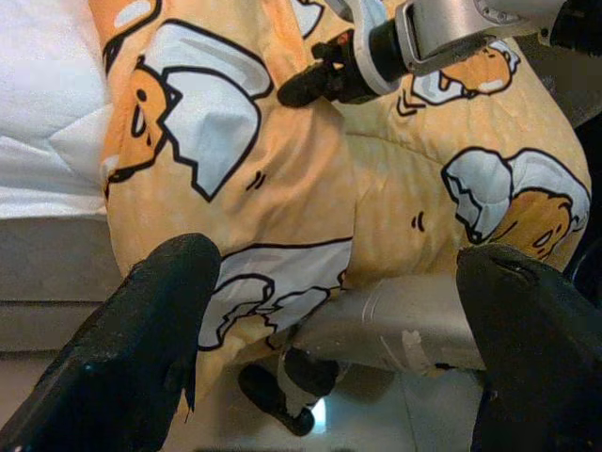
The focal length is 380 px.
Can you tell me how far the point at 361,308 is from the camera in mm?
458

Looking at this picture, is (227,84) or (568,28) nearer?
(568,28)

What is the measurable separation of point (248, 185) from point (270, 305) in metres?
0.152

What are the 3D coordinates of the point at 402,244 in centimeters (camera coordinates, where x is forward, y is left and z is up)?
(45.6, -11.7, -1.7)

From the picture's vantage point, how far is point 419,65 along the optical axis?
0.909ft

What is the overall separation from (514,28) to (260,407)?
0.748 m

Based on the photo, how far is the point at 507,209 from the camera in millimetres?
475

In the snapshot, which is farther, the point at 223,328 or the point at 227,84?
the point at 223,328

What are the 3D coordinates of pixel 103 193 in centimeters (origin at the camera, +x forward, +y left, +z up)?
(35.4, 18.8, 3.4)

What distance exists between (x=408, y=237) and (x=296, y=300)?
0.500ft

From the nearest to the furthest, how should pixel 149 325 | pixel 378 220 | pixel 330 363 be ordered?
pixel 149 325 < pixel 378 220 < pixel 330 363

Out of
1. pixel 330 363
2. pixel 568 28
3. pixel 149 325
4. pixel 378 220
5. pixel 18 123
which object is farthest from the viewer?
pixel 330 363

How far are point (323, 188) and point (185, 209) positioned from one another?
0.140 meters

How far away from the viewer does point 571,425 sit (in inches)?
2.41

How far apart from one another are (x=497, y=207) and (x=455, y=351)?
19.5 centimetres

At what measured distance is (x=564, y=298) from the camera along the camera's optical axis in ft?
0.230

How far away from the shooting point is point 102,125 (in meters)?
0.332

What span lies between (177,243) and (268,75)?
1.052 feet

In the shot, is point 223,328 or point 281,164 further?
point 223,328

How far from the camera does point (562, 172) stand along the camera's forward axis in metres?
0.499

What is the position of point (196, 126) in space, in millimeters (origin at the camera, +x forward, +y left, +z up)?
(317, 91, 86)

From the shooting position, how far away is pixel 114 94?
329mm

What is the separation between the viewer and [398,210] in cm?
43.5
